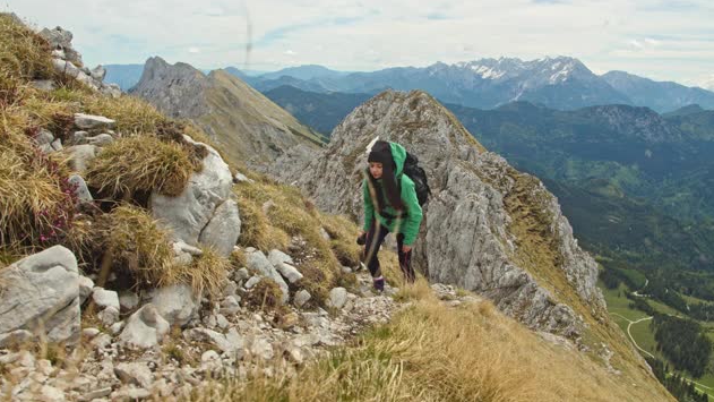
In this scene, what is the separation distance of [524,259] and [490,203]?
11709 millimetres

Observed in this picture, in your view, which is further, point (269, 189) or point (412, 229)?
point (269, 189)

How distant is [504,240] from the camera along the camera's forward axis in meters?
67.7

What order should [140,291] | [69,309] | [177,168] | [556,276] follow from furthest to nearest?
1. [556,276]
2. [177,168]
3. [140,291]
4. [69,309]

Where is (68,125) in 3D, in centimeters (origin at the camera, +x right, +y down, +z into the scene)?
(-613, -161, 1007)

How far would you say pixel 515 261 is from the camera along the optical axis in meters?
62.4

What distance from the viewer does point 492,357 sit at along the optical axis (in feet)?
22.6

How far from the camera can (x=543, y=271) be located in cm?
6476

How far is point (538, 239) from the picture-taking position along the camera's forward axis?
233 ft

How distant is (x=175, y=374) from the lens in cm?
562

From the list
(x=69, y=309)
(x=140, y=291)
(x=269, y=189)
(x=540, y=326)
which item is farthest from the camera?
(x=540, y=326)

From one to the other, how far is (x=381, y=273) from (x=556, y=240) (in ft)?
213

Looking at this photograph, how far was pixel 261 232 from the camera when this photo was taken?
37.5ft

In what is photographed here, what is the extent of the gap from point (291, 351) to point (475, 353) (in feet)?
8.91

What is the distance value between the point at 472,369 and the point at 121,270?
550 cm

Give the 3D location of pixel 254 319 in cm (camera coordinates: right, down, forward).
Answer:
(-175, 203, 808)

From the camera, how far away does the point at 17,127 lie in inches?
331

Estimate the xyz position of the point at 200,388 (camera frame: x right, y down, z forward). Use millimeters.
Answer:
(-1548, 1864, 4699)

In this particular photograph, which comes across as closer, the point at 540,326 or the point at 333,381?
the point at 333,381

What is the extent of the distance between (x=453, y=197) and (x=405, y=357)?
69525 millimetres

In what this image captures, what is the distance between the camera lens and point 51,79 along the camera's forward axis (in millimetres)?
13381

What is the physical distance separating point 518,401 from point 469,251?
63444 mm

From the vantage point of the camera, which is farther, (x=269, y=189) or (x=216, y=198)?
(x=269, y=189)
